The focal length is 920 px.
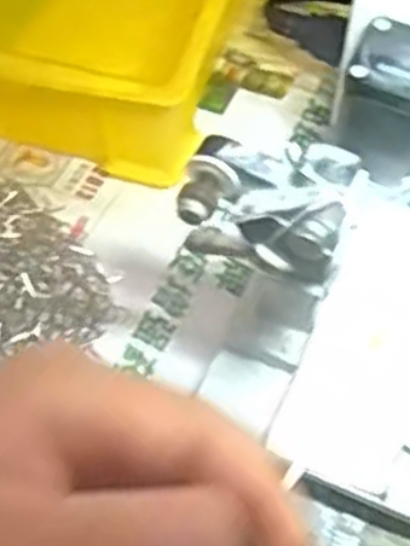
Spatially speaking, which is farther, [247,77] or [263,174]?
[247,77]

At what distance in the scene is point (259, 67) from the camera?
51.4 cm

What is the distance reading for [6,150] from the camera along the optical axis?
479mm

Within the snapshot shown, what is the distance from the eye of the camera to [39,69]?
41.0 cm

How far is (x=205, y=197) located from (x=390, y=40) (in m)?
0.127

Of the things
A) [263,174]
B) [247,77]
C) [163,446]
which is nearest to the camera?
[163,446]

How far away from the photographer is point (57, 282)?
17.06 inches

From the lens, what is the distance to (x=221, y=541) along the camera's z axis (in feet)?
0.669

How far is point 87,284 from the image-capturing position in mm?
435

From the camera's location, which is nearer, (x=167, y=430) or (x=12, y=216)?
(x=167, y=430)

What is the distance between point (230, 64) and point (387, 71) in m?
0.167

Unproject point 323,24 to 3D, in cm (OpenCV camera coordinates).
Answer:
(5.9, -12.4, 44.9)

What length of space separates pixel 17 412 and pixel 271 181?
128 millimetres

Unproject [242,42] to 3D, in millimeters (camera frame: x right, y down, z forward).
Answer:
(22, -135, 527)

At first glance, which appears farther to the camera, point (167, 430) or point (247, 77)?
point (247, 77)

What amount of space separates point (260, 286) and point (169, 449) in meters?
0.183

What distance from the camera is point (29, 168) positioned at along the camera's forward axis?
47.3cm

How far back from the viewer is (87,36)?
0.538m

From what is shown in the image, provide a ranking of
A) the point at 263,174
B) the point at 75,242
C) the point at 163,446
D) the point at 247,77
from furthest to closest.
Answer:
the point at 247,77 → the point at 75,242 → the point at 263,174 → the point at 163,446

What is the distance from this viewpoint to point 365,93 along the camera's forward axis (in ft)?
1.203

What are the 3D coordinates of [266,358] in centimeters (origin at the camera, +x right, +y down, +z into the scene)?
(2.6, 3.5, 39.3)

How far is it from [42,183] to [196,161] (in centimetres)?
17.4
